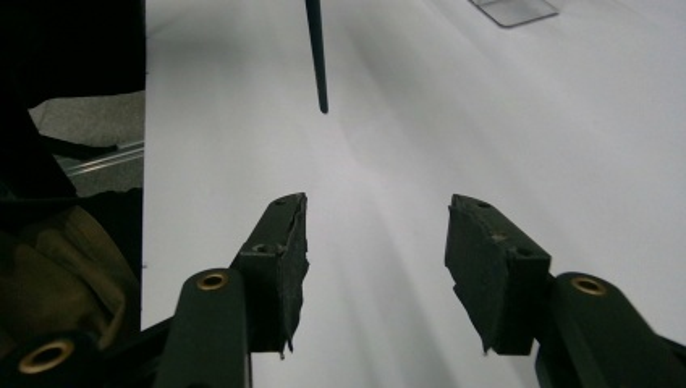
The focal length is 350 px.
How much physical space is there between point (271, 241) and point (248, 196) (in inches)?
6.01

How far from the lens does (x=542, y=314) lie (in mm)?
70

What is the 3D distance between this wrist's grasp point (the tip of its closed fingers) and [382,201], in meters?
0.097

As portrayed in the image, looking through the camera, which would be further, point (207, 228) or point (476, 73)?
point (476, 73)

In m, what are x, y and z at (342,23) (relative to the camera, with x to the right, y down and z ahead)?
(0.000, -0.162, 0.329)

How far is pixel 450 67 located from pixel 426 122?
0.065 meters

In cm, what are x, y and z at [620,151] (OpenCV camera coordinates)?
(16.9, -2.7, 21.1)

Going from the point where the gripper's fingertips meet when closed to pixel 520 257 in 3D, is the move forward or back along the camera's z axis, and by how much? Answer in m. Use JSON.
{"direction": "back", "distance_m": 0.044}

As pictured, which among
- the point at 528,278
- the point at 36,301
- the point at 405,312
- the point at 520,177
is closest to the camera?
the point at 528,278

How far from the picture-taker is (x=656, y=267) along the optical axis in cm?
16.8

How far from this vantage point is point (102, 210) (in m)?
0.349

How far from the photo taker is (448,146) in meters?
0.227

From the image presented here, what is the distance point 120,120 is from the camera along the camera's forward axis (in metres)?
1.161

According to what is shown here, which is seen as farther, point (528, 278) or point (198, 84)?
point (198, 84)

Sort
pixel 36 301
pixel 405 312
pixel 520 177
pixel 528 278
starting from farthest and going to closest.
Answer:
pixel 36 301 → pixel 520 177 → pixel 405 312 → pixel 528 278

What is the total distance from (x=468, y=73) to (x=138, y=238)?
0.326 metres

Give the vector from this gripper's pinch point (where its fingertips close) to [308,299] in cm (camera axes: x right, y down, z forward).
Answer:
(-2.6, 4.5, 6.7)

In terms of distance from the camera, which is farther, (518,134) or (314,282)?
(518,134)

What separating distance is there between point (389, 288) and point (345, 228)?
0.139 feet

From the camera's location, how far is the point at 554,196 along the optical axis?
198 mm

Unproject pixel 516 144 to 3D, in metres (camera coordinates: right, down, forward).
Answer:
(0.111, -0.032, 0.222)

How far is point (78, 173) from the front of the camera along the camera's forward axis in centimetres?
104.1

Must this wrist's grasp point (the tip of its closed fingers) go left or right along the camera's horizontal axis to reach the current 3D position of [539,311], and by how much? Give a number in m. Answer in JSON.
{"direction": "right", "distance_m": 0.031}

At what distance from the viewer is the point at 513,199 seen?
19.9 centimetres

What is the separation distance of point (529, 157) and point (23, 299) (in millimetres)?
358

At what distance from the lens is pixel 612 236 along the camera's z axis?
0.180 meters

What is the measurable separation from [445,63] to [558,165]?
0.120m
